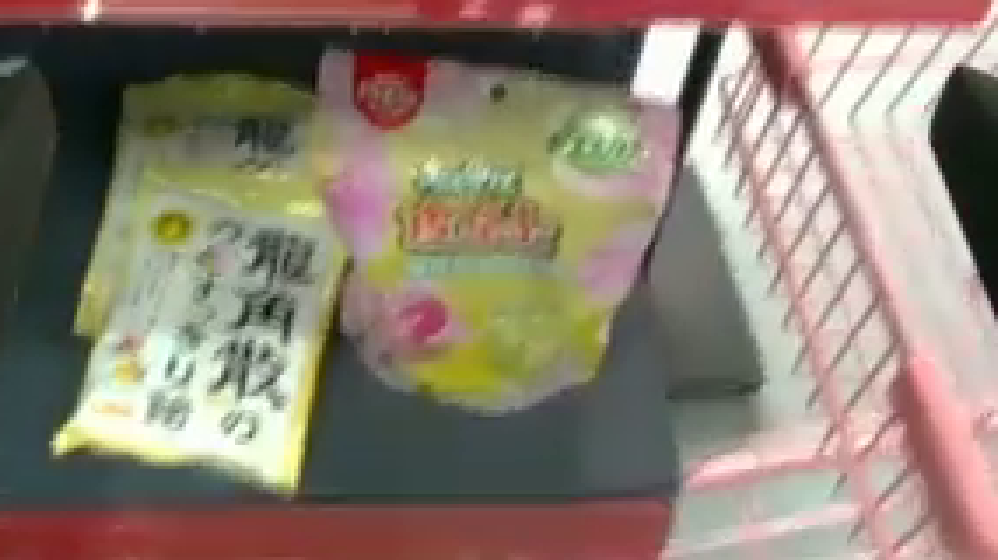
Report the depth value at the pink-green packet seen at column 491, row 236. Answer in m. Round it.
roughly 0.56 m

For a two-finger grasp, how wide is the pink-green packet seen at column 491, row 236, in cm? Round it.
roughly 15 cm

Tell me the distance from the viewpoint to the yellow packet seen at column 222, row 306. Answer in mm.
roughly 646 mm

